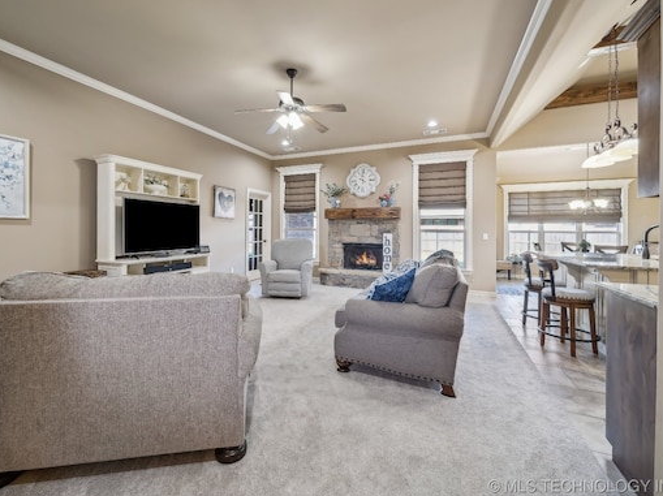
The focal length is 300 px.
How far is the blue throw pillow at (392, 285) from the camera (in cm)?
235.5
